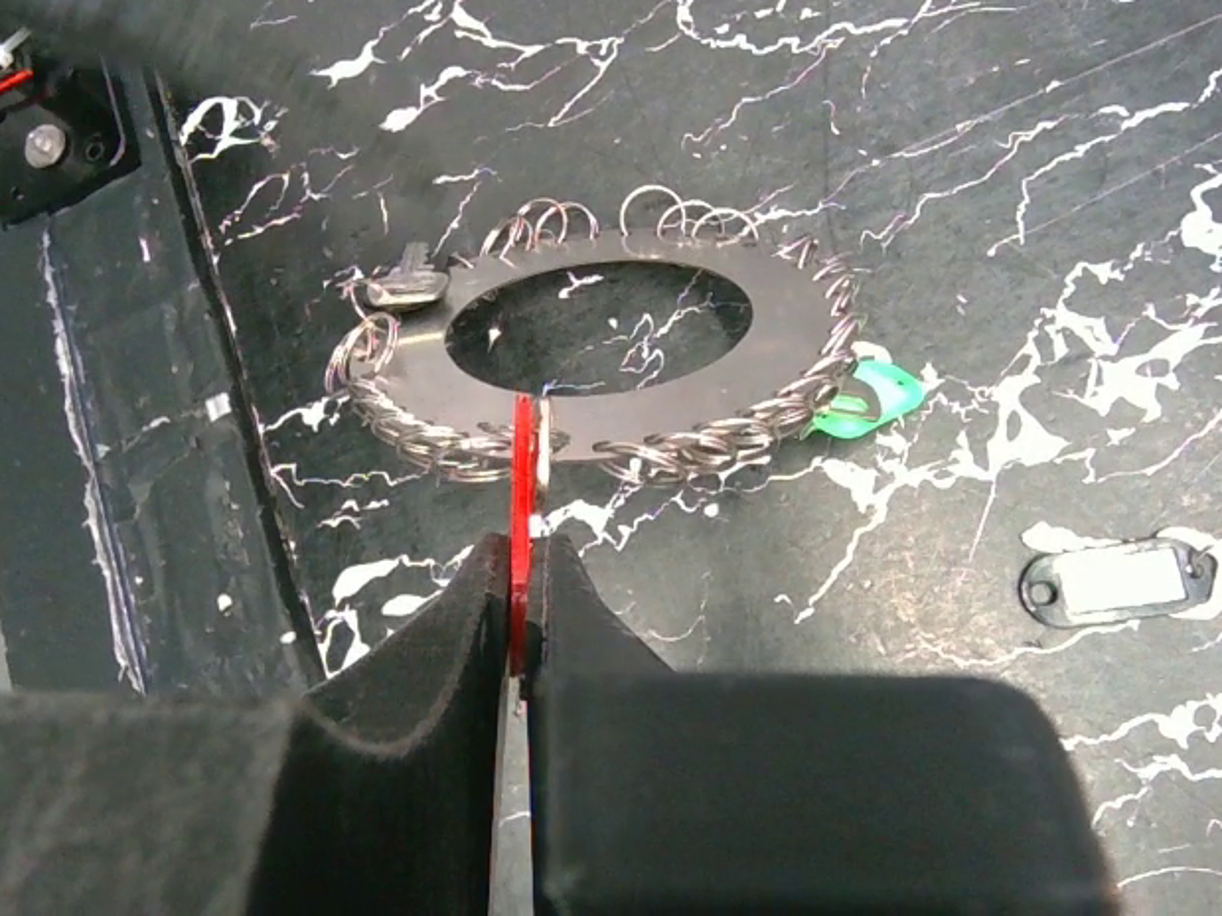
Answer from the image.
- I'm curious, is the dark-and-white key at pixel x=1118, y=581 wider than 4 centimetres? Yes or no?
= no
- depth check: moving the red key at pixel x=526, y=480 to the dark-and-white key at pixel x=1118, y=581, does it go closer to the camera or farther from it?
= farther
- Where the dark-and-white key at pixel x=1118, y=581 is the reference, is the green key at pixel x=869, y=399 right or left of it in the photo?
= left
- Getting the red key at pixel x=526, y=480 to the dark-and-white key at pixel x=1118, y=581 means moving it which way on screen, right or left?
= right
